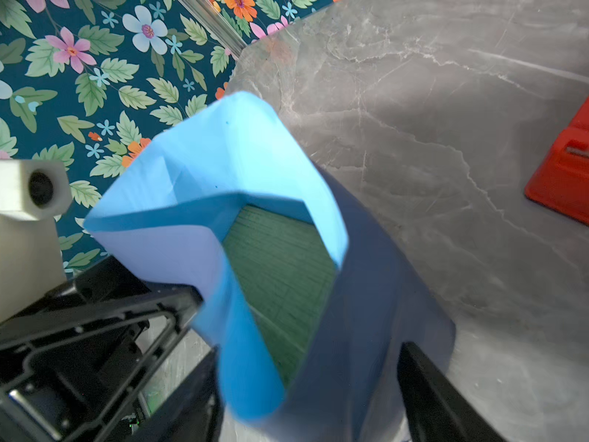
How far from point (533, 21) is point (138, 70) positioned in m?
0.708

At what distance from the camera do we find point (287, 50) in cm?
49.5

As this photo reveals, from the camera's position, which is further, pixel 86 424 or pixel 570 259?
pixel 570 259

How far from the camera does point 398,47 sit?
305 millimetres

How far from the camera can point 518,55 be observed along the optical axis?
0.206 metres

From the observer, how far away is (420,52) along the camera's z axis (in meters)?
0.280

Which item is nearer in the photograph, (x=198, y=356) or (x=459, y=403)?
(x=459, y=403)

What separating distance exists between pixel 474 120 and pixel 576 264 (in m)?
0.135

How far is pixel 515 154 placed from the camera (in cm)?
18.6

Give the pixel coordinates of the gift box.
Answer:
(279, 275)

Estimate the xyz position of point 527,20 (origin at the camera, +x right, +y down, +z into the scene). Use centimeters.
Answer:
(22.0, -17.8, 21.0)

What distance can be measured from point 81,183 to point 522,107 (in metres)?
0.745

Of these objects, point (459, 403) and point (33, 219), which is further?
point (33, 219)

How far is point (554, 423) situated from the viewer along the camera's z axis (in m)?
0.136

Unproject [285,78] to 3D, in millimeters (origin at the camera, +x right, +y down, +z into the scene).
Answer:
(-15, -255, 465)

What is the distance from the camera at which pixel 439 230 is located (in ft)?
0.682

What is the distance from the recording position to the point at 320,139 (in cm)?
34.5

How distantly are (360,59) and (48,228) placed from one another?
0.379 metres
